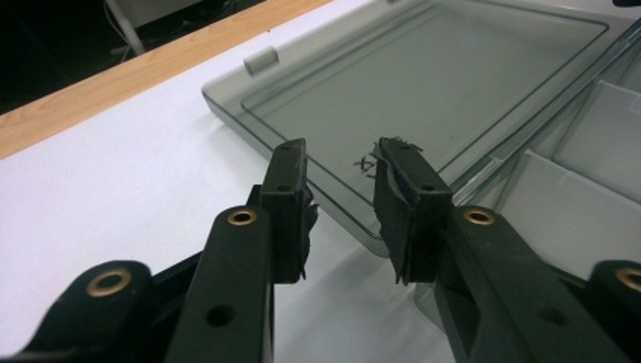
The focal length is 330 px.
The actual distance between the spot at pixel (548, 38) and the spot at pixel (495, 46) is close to 3.1 centimetres.
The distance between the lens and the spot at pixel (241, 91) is 19.5 centimetres.
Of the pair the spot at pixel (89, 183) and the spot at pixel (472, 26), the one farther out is the spot at pixel (472, 26).
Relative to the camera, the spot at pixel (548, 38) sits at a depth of 18.9 centimetres.
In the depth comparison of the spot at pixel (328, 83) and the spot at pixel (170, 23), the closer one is the spot at pixel (328, 83).
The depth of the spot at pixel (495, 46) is 19.0 centimetres.
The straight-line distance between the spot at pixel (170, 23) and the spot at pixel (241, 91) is 186.0 centimetres.
